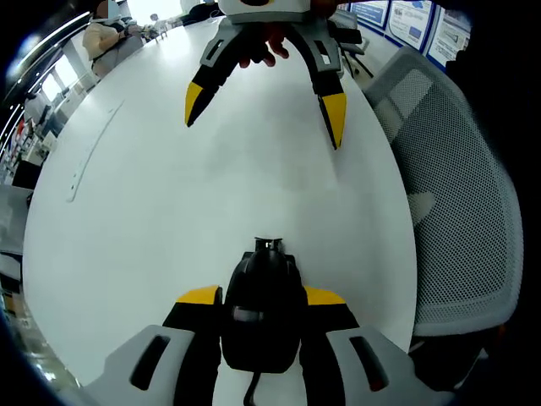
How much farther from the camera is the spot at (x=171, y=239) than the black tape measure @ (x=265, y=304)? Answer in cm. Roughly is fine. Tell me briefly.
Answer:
It's 10 centimeters deeper.
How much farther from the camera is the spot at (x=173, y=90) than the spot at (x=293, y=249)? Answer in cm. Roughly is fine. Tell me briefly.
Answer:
It's 12 centimeters deeper.
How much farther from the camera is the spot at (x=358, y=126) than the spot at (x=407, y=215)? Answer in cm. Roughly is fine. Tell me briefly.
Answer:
It's 5 centimeters deeper.
